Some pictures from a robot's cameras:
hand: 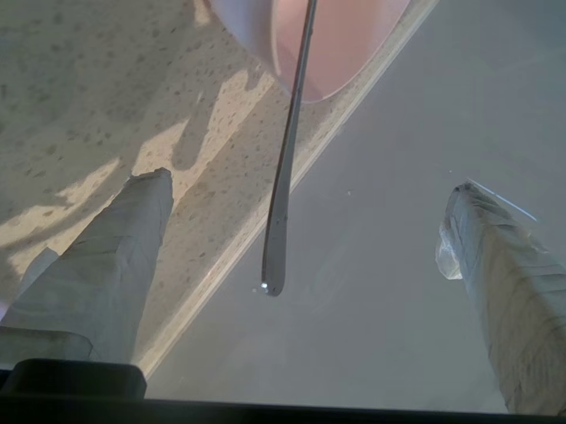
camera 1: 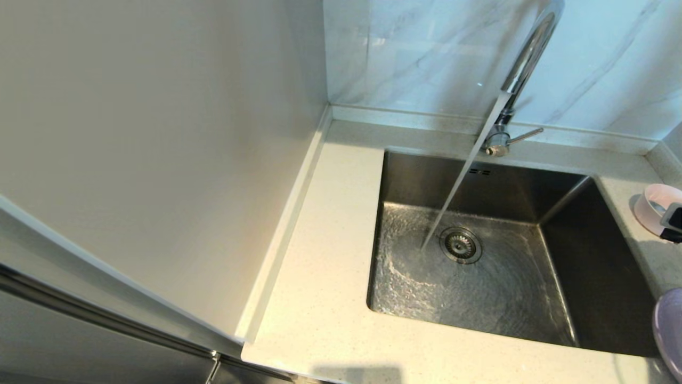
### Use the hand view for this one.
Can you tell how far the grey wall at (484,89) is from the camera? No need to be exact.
226 mm from the camera.

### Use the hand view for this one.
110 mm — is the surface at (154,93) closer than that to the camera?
No.

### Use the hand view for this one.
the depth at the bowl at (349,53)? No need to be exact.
Close to 189 mm.

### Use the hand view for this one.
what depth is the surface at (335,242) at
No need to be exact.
It's roughly 223 mm from the lens.

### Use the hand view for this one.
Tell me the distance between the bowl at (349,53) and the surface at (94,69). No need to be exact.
Straight line: 119 mm.

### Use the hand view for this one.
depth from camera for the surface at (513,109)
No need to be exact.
Depth: 220 mm.

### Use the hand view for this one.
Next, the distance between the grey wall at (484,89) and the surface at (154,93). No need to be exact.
Approximately 188 mm.

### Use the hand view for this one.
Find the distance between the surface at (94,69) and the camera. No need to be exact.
That's 129 mm.

